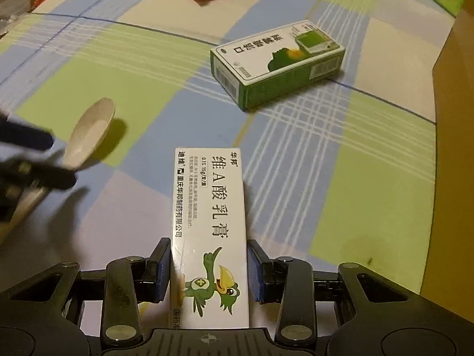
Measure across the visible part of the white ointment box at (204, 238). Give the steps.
Real span: about 3.4 cm
Opposite edges: (171, 238), (246, 238)
Span in the image = 246 - 171 = 75 px
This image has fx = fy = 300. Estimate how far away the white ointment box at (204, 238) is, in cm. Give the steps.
Depth = focal length * real span / span in the image = 300 * 3.4 / 75 = 13.6 cm
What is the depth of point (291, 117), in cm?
23.5
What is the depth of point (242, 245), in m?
0.131
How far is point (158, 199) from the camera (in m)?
0.201
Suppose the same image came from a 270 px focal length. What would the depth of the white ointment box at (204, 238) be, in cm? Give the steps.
Depth = focal length * real span / span in the image = 270 * 3.4 / 75 = 12.2 cm
